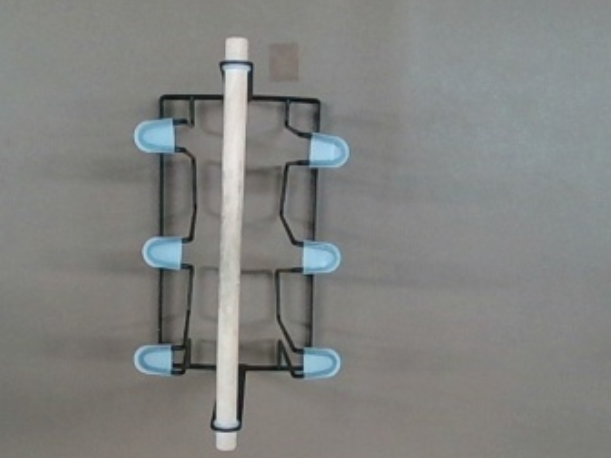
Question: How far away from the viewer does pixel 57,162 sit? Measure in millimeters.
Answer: 589 millimeters

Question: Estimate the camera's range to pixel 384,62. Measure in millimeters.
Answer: 606 millimeters

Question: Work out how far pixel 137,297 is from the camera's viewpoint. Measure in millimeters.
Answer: 598 millimeters

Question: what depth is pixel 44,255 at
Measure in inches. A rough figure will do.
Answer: 23 inches

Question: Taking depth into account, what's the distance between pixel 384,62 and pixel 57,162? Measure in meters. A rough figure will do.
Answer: 0.28 meters

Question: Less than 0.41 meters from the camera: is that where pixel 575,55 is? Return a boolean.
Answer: False

